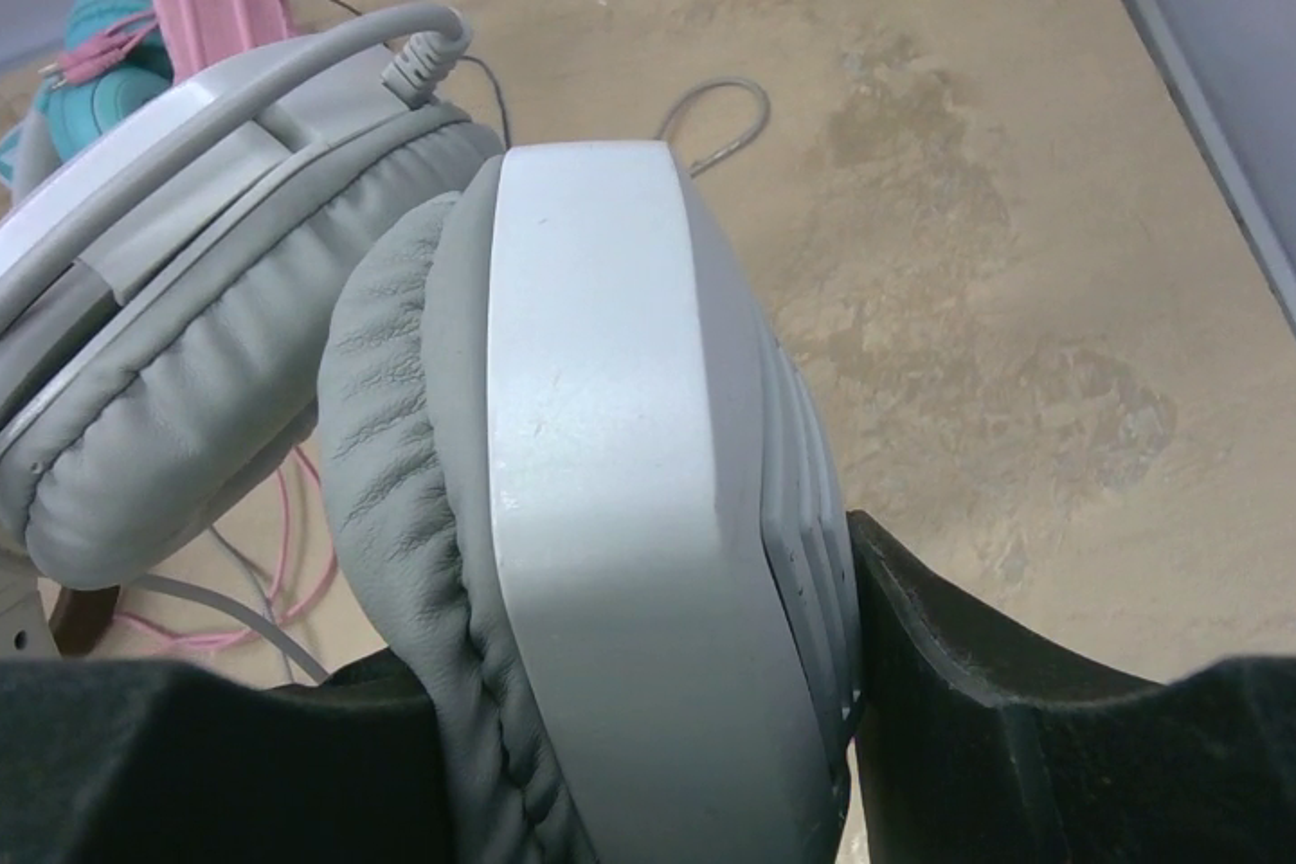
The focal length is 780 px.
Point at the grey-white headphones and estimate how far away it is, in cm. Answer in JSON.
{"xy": [299, 234], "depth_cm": 12.5}
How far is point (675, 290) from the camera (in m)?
0.08
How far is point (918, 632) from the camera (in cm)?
8.8
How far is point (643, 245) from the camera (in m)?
0.09
